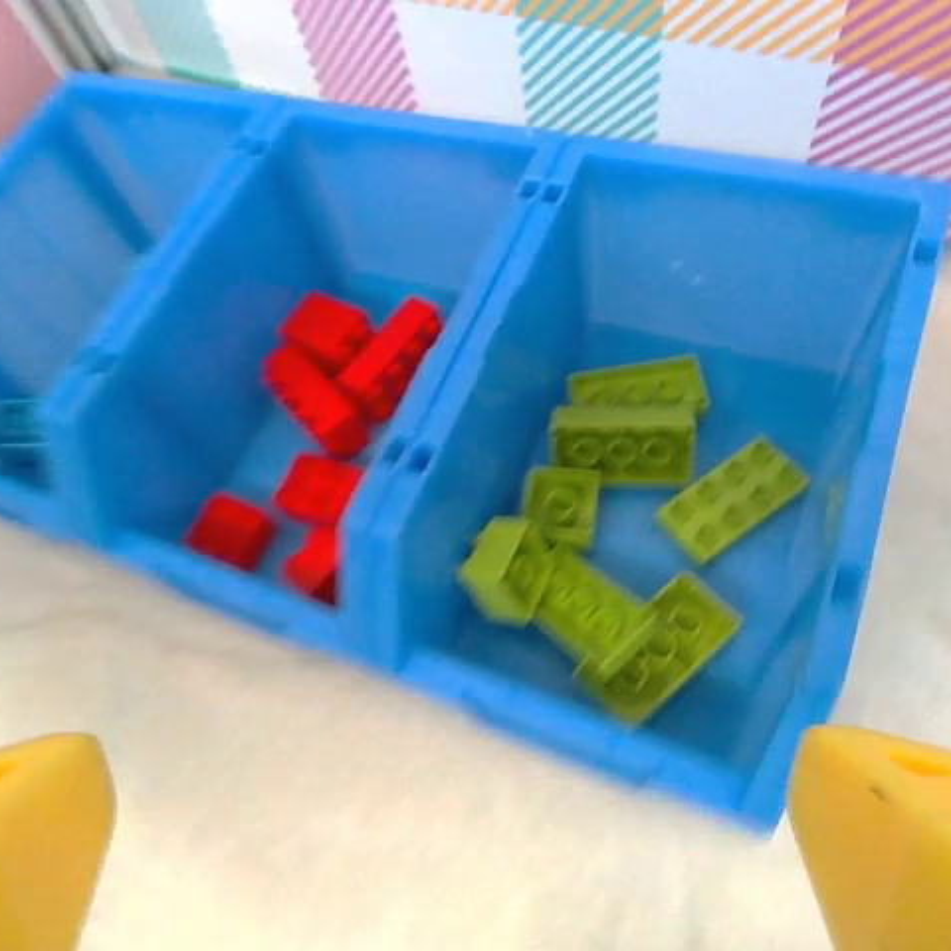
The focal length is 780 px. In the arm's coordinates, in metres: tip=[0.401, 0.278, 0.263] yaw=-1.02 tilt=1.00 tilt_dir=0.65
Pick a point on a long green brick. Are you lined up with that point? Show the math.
Long green brick: at (690, 623)
Going straight down, the gripper lands at: (551, 884)
Offset right in the picture ≈ 0.066 m
Offset up in the picture ≈ 0.093 m
Picture right, in the arm's axes = (cos(yaw), sin(yaw)) = (cos(-1.02), sin(-1.02)) = (0.523, -0.852)
Picture up, in the arm's axes = (-sin(yaw), cos(yaw)) = (0.852, 0.523)
Move = offset right · picture right + offset up · picture up = 0.066 · (0.523, -0.852) + 0.093 · (0.852, 0.523) = (0.114, -0.008) m
Target = tip + move = (0.401, 0.278) + (0.114, -0.008) = (0.515, 0.270) m
Distance to move = √(0.114² + (-0.008)²) = 0.114 m
Lined up (within 0.02 m)? 0.114 ≥ 0.02, so no
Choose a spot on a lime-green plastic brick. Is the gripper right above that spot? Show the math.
Lime-green plastic brick: at (759, 480)
Going straight down, the gripper lands at: (551, 884)
Offset right in the picture ≈ 0.108 m
Offset up in the picture ≈ 0.160 m
Picture right, in the arm's axes = (cos(yaw), sin(yaw)) = (cos(-1.02), sin(-1.02)) = (0.523, -0.852)
Picture up, in the arm's axes = (-sin(yaw), cos(yaw)) = (0.852, 0.523)
Move = offset right · picture right + offset up · picture up = 0.108 · (0.523, -0.852) + 0.160 · (0.852, 0.523) = (0.193, -0.008) m
Target = tip + move = (0.401, 0.278) + (0.193, -0.008) = (0.594, 0.270) m
Distance to move = √(0.193² + (-0.008)²) = 0.193 m
Lined up (within 0.02 m)? 0.193 ≥ 0.02, so no
